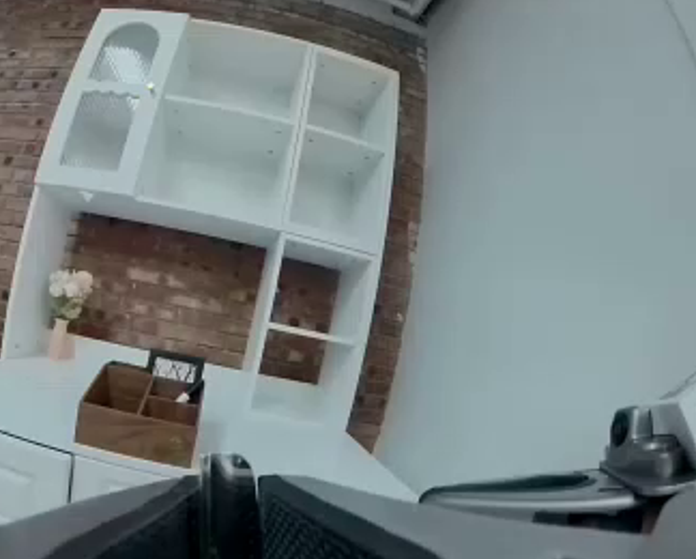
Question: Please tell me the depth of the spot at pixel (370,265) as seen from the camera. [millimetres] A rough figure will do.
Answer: 966

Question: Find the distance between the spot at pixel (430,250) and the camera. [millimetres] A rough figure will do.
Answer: 1350

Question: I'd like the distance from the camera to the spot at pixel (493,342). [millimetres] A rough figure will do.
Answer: 979

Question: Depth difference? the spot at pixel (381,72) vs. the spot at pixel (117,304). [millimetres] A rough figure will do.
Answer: 154

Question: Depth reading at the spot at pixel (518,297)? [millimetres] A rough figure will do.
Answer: 943

